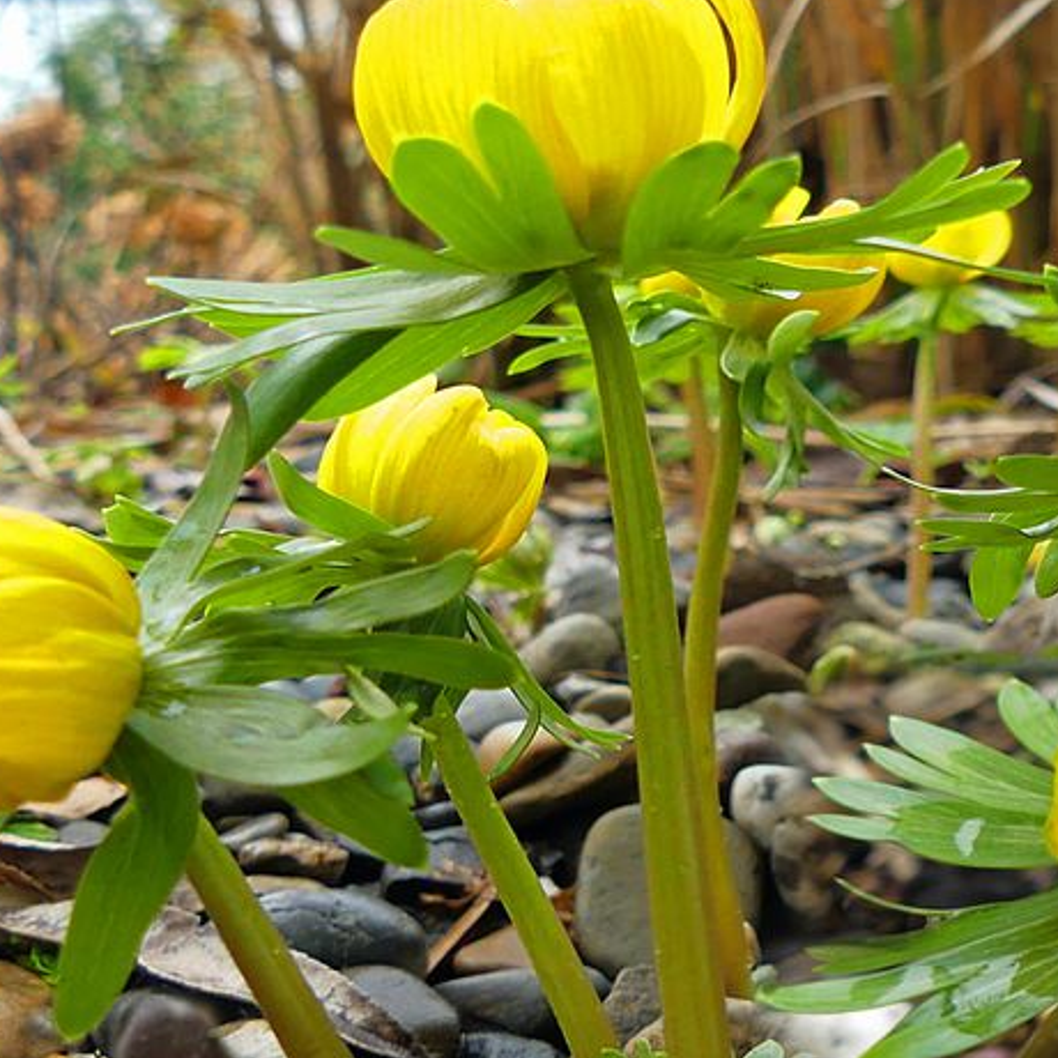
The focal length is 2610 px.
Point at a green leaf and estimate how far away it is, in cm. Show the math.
Location: (125, 886)
Opposite edges: (70, 1038), (169, 762)
Size in pixels = sqrt((169 - 70)**2 + (1038 - 762)**2) = 293 px
Actual size ~ 1.8 cm
Distance = focal length * actual size / size in pixels = 2610 * 1.8 / 293 = 16.0 cm
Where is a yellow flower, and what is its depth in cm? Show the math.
Location: (569, 72)
Opposite edges: (353, 77), (767, 72)
Size in pixels = sqrt((767 - 353)**2 + (77 - 72)**2) = 414 px
Actual size ~ 2.7 cm
Distance = focal length * actual size / size in pixels = 2610 * 2.7 / 414 = 17.0 cm
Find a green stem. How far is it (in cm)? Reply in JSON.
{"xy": [665, 792], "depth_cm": 17.1}
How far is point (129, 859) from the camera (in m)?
0.163
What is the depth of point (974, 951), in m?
0.175
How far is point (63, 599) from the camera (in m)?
0.158
